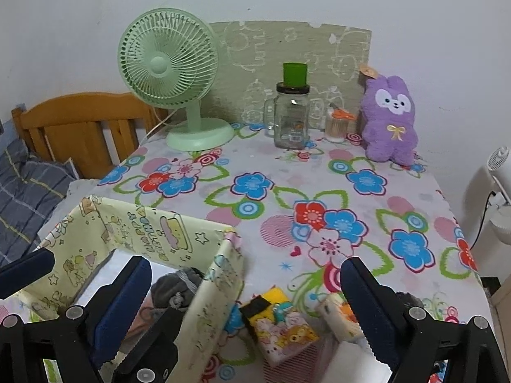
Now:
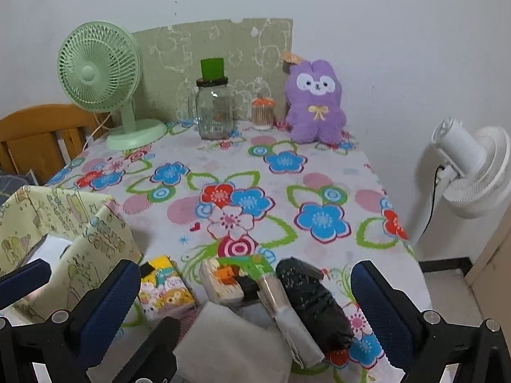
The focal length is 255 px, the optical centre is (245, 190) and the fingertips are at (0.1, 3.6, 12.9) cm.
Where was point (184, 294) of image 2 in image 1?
[308, 331]
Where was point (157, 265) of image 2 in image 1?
[272, 299]
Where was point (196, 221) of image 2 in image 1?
[295, 245]
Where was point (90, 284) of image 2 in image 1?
[210, 330]
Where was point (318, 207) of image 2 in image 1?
[406, 235]
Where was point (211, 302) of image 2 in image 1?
[343, 340]
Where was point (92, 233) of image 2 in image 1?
[219, 275]
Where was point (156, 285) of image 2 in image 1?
[275, 322]
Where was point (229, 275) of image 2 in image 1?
[350, 310]
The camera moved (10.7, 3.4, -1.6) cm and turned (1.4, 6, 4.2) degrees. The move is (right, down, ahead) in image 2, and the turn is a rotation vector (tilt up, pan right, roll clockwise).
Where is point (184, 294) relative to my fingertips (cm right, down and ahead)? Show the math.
Same point in image 1: (308, 331)
Lens distortion: too large to triangulate
Estimated depth ≈ 22.9 cm
Right of the camera ≈ -5.9 cm
Down from the camera ≈ 10.1 cm
Offset = (right, down, depth) - fingertips = (-5.9, 10.1, 22.9) - (0.1, 3.6, 12.9) = (-6.0, 6.5, 10.0) cm
Is that point where the fingertips would close? no
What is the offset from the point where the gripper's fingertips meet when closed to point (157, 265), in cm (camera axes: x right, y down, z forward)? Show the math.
Same point in image 1: (272, 299)
Lens distortion: too large to triangulate
Estimated depth ≈ 25.8 cm
Right of the camera ≈ -9.5 cm
Down from the camera ≈ 8.2 cm
Offset = (right, down, depth) - fingertips = (-9.5, 8.2, 25.8) - (0.1, 3.6, 12.9) = (-9.6, 4.6, 12.9) cm
Is that point where the fingertips would close? no
